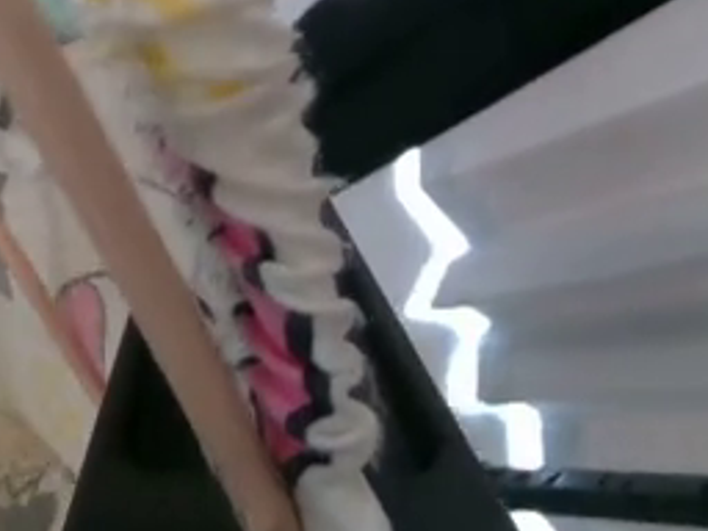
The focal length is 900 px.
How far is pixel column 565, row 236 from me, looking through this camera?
139 centimetres.

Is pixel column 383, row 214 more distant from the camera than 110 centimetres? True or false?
True.

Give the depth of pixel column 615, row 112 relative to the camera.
130 centimetres.

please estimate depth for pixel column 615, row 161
131 centimetres.

